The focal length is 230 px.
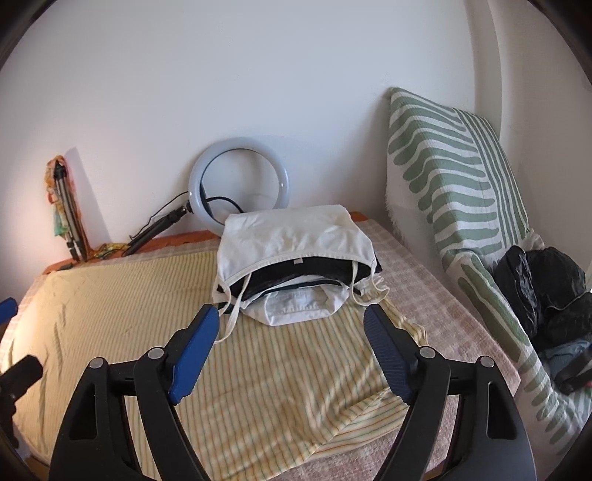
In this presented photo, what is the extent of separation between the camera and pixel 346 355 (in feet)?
0.90

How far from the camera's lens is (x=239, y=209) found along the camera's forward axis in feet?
1.85

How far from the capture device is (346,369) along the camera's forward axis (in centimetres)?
25.4

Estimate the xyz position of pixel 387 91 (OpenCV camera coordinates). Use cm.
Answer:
(27.9, -44.8, 51.8)

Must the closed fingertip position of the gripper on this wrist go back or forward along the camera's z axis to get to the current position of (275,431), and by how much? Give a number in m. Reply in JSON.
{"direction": "forward", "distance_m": 0.051}

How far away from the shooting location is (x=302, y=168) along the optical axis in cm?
59.4

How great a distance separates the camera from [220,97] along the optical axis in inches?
17.56

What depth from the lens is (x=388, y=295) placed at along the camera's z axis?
379mm

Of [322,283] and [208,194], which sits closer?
[322,283]

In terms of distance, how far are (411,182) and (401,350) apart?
0.57 m

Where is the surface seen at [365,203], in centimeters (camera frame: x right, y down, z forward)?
(23.0, -13.1, 69.6)

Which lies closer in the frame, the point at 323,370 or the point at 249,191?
the point at 323,370

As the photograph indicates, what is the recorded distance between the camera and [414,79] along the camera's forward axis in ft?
1.66

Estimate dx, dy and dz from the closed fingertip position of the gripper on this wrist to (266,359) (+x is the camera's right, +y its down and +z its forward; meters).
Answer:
(-0.036, 0.115, 0.144)

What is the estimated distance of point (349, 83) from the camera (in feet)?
1.61

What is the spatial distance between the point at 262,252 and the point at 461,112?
0.85 meters

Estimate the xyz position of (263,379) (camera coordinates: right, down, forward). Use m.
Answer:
(-0.036, 0.165, 0.242)

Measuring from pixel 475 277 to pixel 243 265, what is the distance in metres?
0.46

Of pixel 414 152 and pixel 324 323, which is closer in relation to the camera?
pixel 324 323

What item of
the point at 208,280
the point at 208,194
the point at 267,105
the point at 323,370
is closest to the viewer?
the point at 323,370

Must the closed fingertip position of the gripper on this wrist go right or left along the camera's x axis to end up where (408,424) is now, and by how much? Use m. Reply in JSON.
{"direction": "right", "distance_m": 0.028}

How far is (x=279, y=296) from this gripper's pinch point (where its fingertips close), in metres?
0.23

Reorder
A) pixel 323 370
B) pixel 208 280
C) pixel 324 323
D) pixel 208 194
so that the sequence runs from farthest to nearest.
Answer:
1. pixel 208 194
2. pixel 208 280
3. pixel 324 323
4. pixel 323 370

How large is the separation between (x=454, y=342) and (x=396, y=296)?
0.14 m

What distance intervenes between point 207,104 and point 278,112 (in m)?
0.18

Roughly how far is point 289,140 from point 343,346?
1.603 ft

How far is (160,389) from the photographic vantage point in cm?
5.0
